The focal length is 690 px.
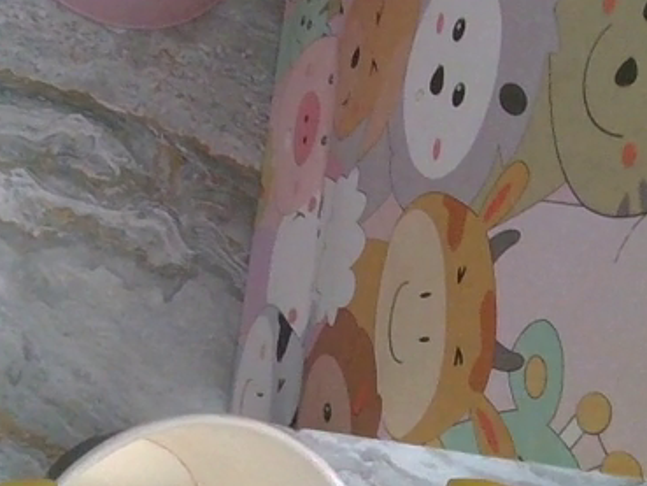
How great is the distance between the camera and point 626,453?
0.344 feet

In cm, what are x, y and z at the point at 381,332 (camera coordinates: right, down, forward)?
(1.4, 2.3, 17.7)

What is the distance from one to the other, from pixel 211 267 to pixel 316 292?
0.074 m

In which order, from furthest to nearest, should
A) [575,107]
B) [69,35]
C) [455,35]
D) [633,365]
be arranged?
[69,35] > [455,35] > [575,107] > [633,365]

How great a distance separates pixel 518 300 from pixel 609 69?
43 millimetres

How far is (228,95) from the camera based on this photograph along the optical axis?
11.55 inches

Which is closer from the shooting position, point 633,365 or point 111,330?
point 633,365

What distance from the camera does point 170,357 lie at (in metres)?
0.263

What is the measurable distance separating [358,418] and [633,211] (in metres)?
0.092

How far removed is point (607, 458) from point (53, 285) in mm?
201

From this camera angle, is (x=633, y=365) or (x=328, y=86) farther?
(x=328, y=86)

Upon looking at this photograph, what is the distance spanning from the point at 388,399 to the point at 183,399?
120 mm

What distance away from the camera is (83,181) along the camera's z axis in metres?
0.260

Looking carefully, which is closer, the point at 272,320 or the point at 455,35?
the point at 455,35

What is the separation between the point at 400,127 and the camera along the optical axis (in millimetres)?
187

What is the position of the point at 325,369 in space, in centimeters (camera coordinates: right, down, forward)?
(0.0, 3.7, 20.2)

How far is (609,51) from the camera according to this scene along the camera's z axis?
4.83 inches

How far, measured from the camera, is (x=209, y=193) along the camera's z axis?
11.09 inches

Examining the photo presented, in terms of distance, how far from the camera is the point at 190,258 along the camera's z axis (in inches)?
10.76

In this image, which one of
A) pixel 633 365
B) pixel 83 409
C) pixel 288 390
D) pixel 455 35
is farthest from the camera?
pixel 83 409

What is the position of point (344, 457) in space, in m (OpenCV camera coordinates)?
(0.008, 0.089, 0.288)

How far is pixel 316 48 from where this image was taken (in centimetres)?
25.9

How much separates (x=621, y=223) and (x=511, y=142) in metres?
0.035
